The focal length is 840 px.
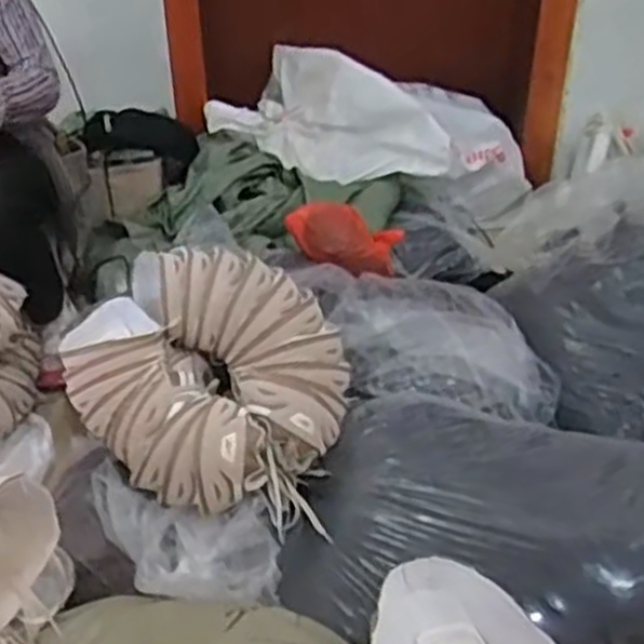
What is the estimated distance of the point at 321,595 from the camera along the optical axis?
1007mm

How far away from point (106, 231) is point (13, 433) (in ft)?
1.888

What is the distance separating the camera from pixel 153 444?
1.106 meters

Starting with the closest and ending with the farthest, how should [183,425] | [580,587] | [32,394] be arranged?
1. [580,587]
2. [183,425]
3. [32,394]

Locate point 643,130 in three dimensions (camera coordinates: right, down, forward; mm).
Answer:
(748, -444, 2154)

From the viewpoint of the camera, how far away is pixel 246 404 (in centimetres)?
112.4

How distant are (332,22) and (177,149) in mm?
548

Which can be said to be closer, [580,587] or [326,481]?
[580,587]

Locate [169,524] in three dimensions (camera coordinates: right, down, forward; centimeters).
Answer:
(-20.1, 26.7, 107.6)

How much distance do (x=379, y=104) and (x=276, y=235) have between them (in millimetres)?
424

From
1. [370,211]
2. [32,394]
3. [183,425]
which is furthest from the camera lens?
[370,211]

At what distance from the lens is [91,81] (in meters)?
2.023

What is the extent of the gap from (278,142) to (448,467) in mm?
1126

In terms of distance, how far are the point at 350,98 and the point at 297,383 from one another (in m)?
1.004

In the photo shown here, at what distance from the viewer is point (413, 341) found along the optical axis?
1.342 meters

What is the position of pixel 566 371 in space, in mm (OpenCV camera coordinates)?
(375, 81, 1368)

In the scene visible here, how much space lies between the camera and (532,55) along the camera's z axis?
1958 mm

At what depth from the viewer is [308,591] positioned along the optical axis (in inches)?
40.24

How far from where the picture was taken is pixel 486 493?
109.2cm

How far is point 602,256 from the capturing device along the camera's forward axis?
1.475 m

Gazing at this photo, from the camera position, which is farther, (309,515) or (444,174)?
(444,174)

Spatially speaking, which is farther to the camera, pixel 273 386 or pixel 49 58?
pixel 49 58

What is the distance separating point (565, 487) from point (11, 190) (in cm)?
101.9
